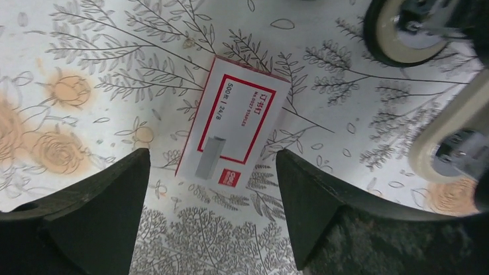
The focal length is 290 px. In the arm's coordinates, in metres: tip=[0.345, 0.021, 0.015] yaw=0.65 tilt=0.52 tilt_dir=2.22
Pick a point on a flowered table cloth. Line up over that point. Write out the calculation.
Flowered table cloth: pixel (77, 40)
Going straight down, the gripper lands at: (212, 145)
Error right in the picture ≈ -0.066 m
Error up in the picture ≈ 0.057 m
Picture right, in the arm's axes = (cos(yaw), sin(yaw)) = (cos(0.65), sin(0.65)) = (0.796, 0.605)
Picture up, in the arm's axes = (-sin(yaw), cos(yaw)) = (-0.605, 0.796)
Move = error right * picture right + error up * picture up = -0.066 * (0.796, 0.605) + 0.057 * (-0.605, 0.796) = (-0.087, 0.005) m
New position = tip + move = (0.345, 0.021) + (-0.087, 0.005) = (0.258, 0.026) m
Length of the move = sqrt((-0.087)^2 + 0.005^2) = 0.087 m
Lined up to begin with (within 0.02 m)? 0.087 >= 0.02, so no
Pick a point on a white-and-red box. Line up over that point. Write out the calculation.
White-and-red box: pixel (245, 93)
Going straight down, the gripper lands at: (212, 145)
Error right in the picture ≈ 0.017 m
Error up in the picture ≈ 0.031 m
Picture right, in the arm's axes = (cos(yaw), sin(yaw)) = (cos(0.65), sin(0.65)) = (0.796, 0.605)
Picture up, in the arm's axes = (-sin(yaw), cos(yaw)) = (-0.605, 0.796)
Move = error right * picture right + error up * picture up = 0.017 * (0.796, 0.605) + 0.031 * (-0.605, 0.796) = (-0.005, 0.035) m
New position = tip + move = (0.345, 0.021) + (-0.005, 0.035) = (0.340, 0.056) m
Length of the move = sqrt((-0.005)^2 + 0.035^2) = 0.035 m
Lined up to begin with (within 0.02 m)? 0.035 >= 0.02, so no
